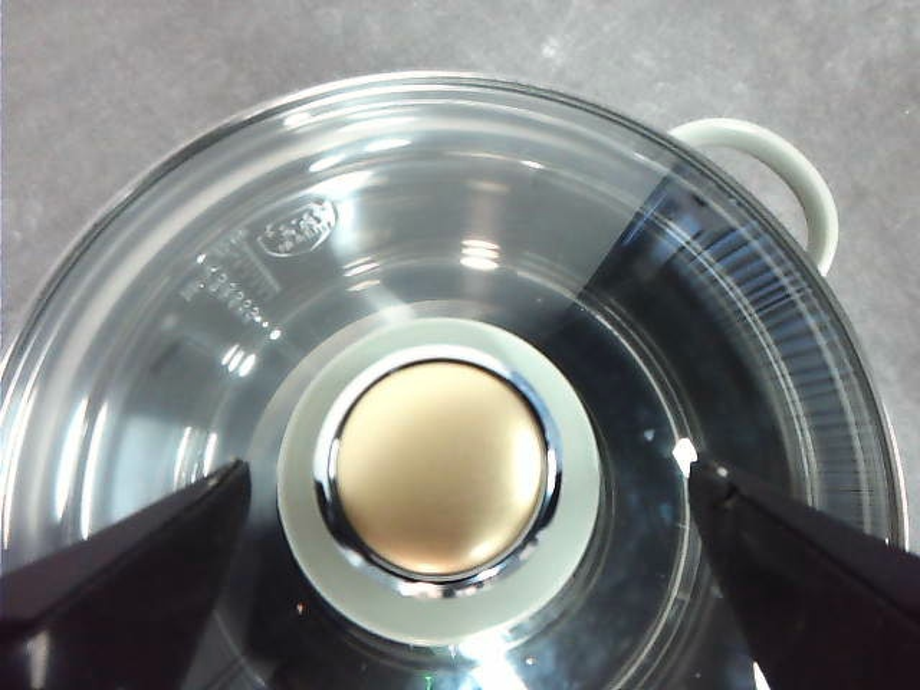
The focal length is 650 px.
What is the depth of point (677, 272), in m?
0.212
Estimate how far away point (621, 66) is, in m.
0.367
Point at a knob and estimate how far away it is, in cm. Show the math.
Position in the image: (439, 466)
Edge pixels: (359, 539), (520, 398)
Size in the image = √((520 - 359)² + (539 - 398)²) = 214 px
Real size ≈ 4.0 cm
Distance = focal length × real size / size in the image = 650 × 4.0 / 214 = 12.1 cm
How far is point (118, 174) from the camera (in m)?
0.344
